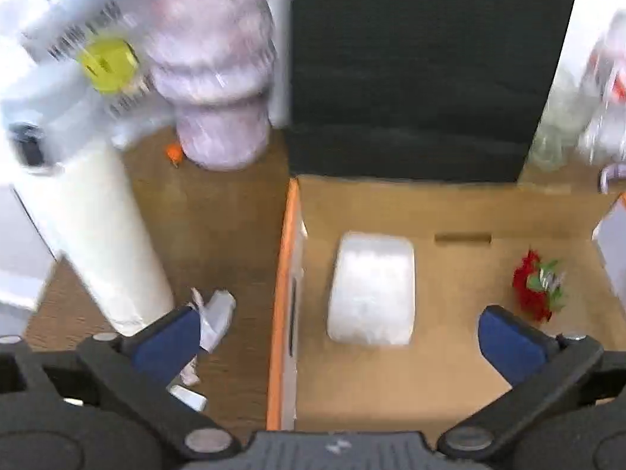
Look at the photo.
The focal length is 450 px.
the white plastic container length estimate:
9.3 cm
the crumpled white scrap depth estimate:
35.7 cm
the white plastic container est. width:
6.6 cm
